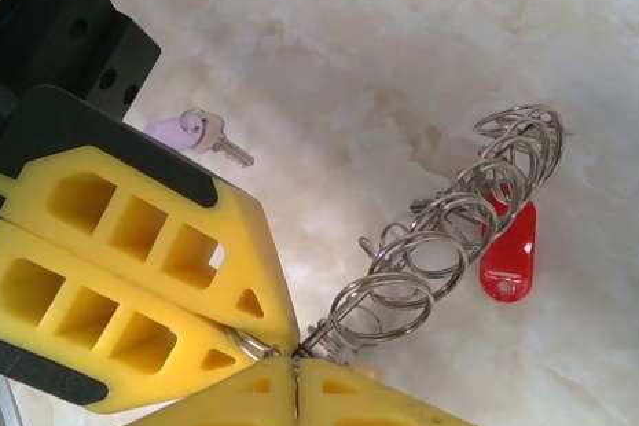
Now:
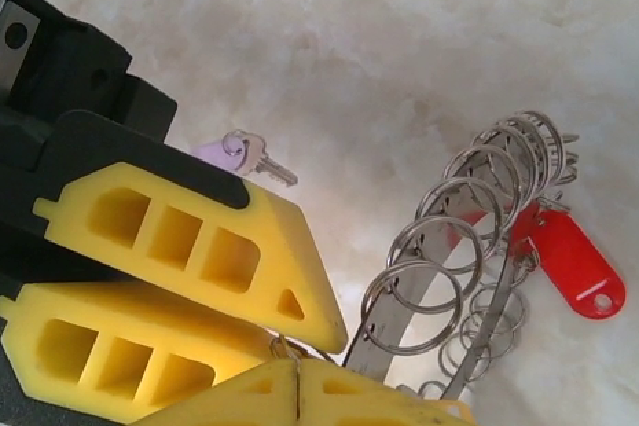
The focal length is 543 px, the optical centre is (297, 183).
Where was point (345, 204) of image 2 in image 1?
[300, 187]
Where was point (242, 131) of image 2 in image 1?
[201, 109]
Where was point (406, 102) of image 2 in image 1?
[366, 93]
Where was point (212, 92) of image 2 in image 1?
[173, 70]
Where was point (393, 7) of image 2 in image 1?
[361, 2]
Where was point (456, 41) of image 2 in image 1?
[419, 40]
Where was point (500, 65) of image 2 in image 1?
[459, 65]
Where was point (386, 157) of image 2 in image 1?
[344, 144]
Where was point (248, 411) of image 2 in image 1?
on the gripper
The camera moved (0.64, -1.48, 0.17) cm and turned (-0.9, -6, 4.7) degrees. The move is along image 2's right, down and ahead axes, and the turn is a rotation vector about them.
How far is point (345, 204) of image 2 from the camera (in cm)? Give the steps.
Match in image 1: (300, 187)
Lens distortion: small
Corrected for the turn = (300, 187) rotated by (0.9, 6, -4.7) degrees = (357, 176)
Disparity in y = 176 - 204 = -28 px
Pixels from centre = 176 - 183 = -7 px
Depth = (focal length * move down - pixels from centre * move ahead) / disparity = (543 * (-1.48) - (-7) * 0.17) / (-28) = (-803.64 - (-1.19)) / (-28) = -802.45 / (-28) = 28.7 cm
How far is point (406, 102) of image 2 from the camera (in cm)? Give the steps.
Match in image 1: (366, 93)
Lens distortion: small
Corrected for the turn = (366, 93) rotated by (0.9, 6, -4.7) degrees = (417, 75)
Disparity in y = 75 - 102 = -27 px
Pixels from centre = 75 - 183 = -108 px
Depth = (focal length * move down - pixels from centre * move ahead) / disparity = (543 * (-1.48) - (-108) * 0.17) / (-27) = (-803.64 - (-18.36)) / (-27) = -785.28 / (-27) = 29.1 cm
